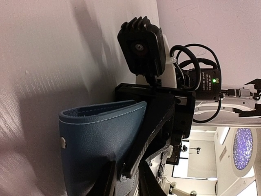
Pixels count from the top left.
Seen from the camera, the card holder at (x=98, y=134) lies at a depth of 8 centimeters.
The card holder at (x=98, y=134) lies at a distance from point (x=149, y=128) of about 5 centimeters.
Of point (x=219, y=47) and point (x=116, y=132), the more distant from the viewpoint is point (x=219, y=47).
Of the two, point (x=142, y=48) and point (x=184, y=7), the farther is point (x=184, y=7).
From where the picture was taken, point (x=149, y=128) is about 12 centimeters away.
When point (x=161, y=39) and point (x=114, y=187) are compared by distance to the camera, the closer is point (x=114, y=187).
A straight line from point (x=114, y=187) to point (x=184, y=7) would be 67 centimeters long.
